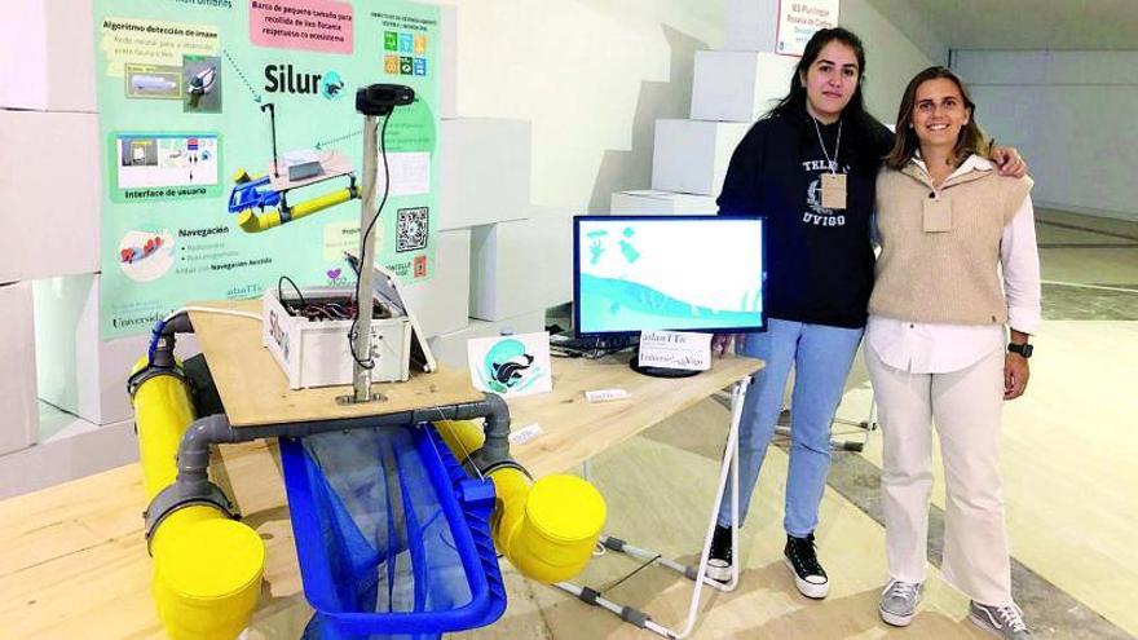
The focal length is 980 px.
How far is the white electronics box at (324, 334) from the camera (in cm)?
133.0
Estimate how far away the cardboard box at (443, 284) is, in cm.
332.8
